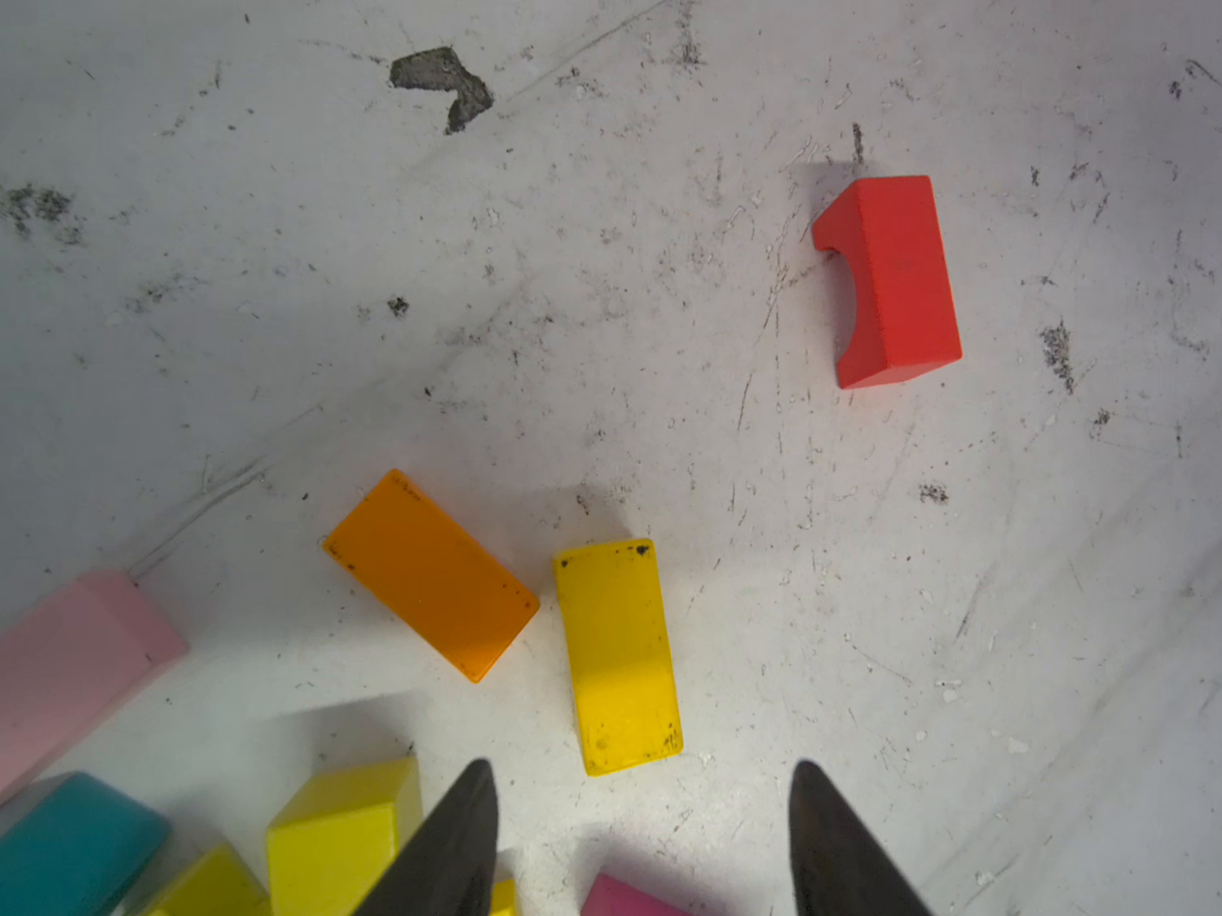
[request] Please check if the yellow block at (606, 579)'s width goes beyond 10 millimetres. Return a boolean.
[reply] True
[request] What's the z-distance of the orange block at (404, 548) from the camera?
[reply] Looks like 159 millimetres.
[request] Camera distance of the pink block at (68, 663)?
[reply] It's roughly 140 millimetres from the lens.
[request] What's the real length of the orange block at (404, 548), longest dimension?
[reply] That's around 57 millimetres.
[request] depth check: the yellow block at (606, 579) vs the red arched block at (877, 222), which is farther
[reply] The red arched block sits farther back.
